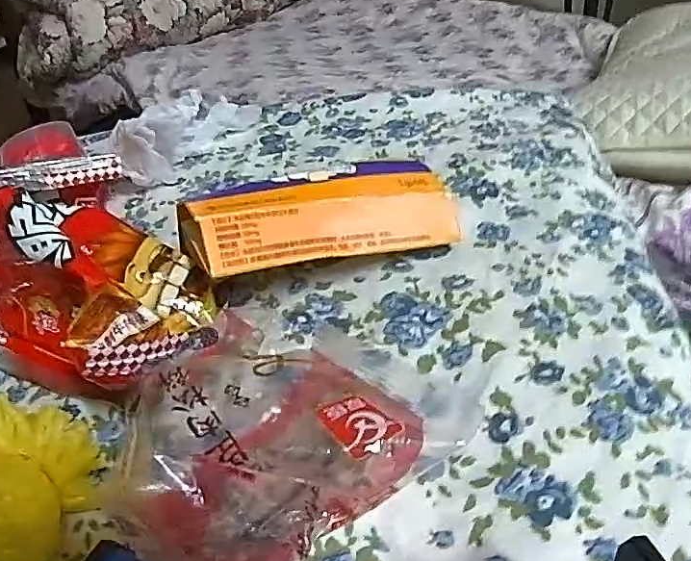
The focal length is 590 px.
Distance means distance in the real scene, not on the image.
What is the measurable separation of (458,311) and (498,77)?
0.76 m

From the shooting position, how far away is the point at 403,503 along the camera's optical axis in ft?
0.50

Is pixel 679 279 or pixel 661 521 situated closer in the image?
pixel 661 521

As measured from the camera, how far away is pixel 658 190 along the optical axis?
1.484 ft

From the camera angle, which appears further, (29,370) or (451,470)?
(29,370)

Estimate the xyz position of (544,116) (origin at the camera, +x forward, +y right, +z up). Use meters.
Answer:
(0.335, 0.117, 0.102)

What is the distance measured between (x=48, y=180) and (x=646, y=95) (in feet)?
1.62

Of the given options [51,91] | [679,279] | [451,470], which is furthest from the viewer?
[51,91]

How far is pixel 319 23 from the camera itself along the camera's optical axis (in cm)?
125.3

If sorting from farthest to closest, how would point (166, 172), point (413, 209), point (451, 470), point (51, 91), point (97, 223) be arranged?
point (51, 91), point (166, 172), point (413, 209), point (97, 223), point (451, 470)

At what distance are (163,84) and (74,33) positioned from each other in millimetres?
315

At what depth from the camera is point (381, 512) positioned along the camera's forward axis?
152 mm

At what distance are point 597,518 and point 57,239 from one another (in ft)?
0.58

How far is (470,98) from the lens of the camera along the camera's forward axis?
35.6cm

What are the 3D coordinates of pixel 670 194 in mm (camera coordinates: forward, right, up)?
(441, 267, 81)

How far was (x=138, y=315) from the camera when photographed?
17.9 cm

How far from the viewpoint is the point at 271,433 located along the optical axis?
133mm

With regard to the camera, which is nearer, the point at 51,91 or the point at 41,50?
the point at 41,50

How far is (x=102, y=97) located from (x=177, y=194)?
3.154ft

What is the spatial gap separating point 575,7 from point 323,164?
45.69 inches

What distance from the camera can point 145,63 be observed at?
103.7cm

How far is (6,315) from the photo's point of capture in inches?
8.29

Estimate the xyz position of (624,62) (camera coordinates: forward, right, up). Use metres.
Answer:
(0.700, 0.364, 0.308)
